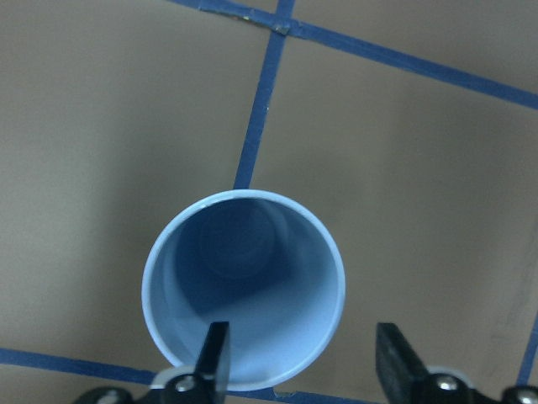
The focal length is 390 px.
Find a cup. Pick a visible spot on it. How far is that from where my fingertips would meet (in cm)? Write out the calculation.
Where the fingertips would meet: at (301, 343), depth ≈ 16.0 cm
Cup: at (245, 258), depth ≈ 25.8 cm
Ahead = object depth − fingertip depth = 25.8 − 16.0 = 9.8 cm
Right of the fingertips ≈ -2.9 cm
Down from the fingertips ≈ -2.1 cm
Distance = √(ahead² + right² + down²) = √(9.8² + (-2.9)² + (-2.1)²) = 10.4 cm
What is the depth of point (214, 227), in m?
0.25
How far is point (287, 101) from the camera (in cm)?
25.1
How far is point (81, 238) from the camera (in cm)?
24.4
